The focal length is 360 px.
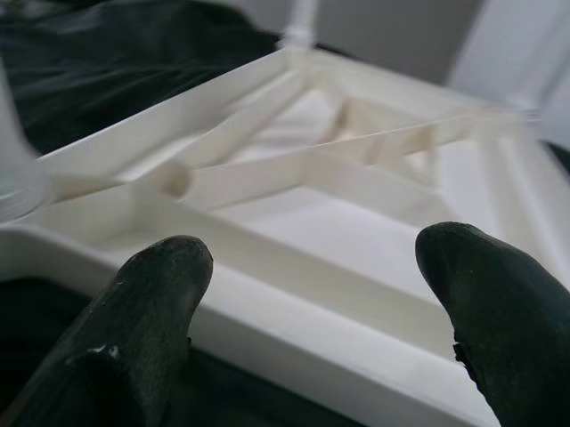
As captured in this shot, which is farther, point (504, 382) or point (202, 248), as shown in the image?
point (202, 248)

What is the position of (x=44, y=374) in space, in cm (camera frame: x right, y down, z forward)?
(-3.8, 2.6, 5.6)

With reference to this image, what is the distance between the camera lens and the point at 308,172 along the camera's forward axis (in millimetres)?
224

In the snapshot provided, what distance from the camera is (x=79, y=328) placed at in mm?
59

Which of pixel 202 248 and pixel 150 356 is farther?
pixel 202 248

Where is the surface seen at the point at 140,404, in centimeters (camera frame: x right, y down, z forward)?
(-2.4, 3.3, 6.0)

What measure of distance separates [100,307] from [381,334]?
0.110 meters

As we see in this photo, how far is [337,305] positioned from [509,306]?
0.091m

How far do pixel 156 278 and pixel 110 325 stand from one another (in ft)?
0.042

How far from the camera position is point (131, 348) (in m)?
0.061

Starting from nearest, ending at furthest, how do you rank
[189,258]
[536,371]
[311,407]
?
[536,371] < [189,258] < [311,407]

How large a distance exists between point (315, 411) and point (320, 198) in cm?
12.4

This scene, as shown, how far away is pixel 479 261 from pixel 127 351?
7.2 centimetres

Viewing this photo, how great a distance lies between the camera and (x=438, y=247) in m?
0.091

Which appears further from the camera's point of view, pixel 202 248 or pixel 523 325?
pixel 202 248

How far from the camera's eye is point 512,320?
0.067m

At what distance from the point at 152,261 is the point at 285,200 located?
13.6 cm

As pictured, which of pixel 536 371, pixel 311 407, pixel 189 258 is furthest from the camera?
pixel 311 407

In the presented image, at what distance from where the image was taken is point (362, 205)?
8.84 inches

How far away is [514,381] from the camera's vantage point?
0.065m

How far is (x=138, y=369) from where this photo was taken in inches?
2.40

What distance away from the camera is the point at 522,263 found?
0.069 metres

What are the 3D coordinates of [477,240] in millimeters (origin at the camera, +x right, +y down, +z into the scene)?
(44, 7, 81)
